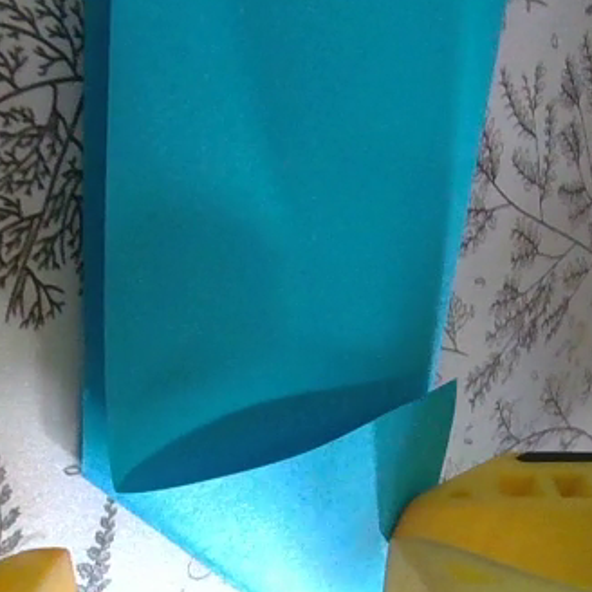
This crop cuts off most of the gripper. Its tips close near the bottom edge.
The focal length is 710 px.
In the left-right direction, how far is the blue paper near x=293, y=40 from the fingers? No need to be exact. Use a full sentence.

The arm's lateral step to align the jaws with the blue paper near x=293, y=40 is 1 centimetre to the right.

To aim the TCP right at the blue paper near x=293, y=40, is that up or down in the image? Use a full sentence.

In the camera picture, the jaws need to travel toward the blue paper near x=293, y=40 by going up.

